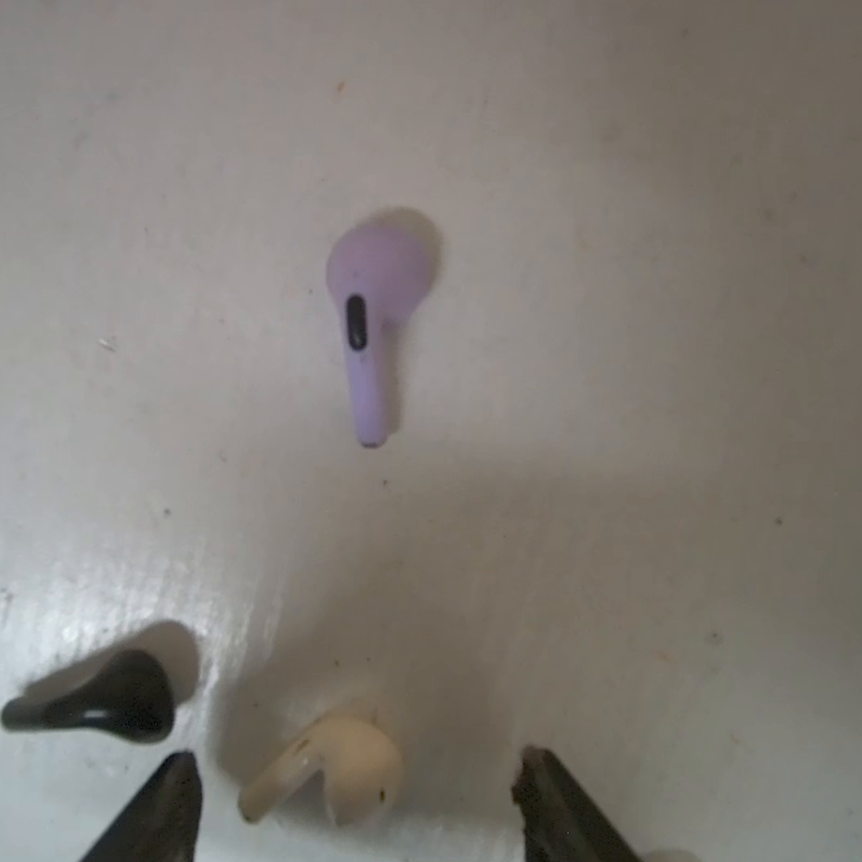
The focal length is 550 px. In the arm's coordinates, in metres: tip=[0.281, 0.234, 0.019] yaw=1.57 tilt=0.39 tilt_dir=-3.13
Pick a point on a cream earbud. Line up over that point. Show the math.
Cream earbud: at (343, 748)
Spot straight below the gripper: (354, 752)
Gap right in the image ≈ -0.002 m
Gap up in the image ≈ 0.001 m
Image right, in the arm's axes = (cos(yaw), sin(yaw)) = (cos(1.57), sin(1.57)) = (0.001, 1.000)
Image up, in the arm's axes = (-sin(yaw), cos(yaw)) = (-1.000, 0.001)
Move = gap right * image right + gap up * image up = -0.002 * (0.001, 1.000) + 0.001 * (-1.000, 0.001) = (-0.001, -0.002) m
Goal = tip + move = (0.281, 0.234) + (-0.001, -0.002) = (0.280, 0.232) m
Length of the move = sqrt((-0.001)^2 + (-0.002)^2) = 0.002 m
Lined up to begin with (within 0.02 m)? 0.002 < 0.02, so yes
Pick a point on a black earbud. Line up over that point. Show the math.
Black earbud: at (122, 704)
Spot straight below the gripper: (354, 752)
Gap right in the image ≈ -0.040 m
Gap up in the image ≈ 0.013 m
Image right, in the arm's axes = (cos(yaw), sin(yaw)) = (cos(1.57), sin(1.57)) = (0.001, 1.000)
Image up, in the arm's axes = (-sin(yaw), cos(yaw)) = (-1.000, 0.001)
Move = gap right * image right + gap up * image up = -0.040 * (0.001, 1.000) + 0.013 * (-1.000, 0.001) = (-0.013, -0.040) m
Goal = tip + move = (0.281, 0.234) + (-0.013, -0.040) = (0.268, 0.194) m
Length of the move = sqrt((-0.013)^2 + (-0.040)^2) = 0.042 m
Lined up to begin with (within 0.02 m)? 0.042 >= 0.02, so no
